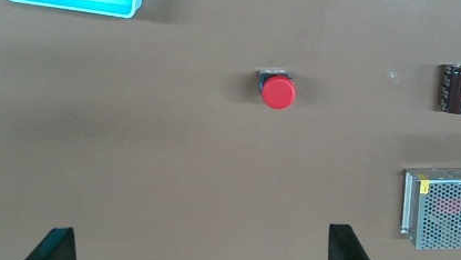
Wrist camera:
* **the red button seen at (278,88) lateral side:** right
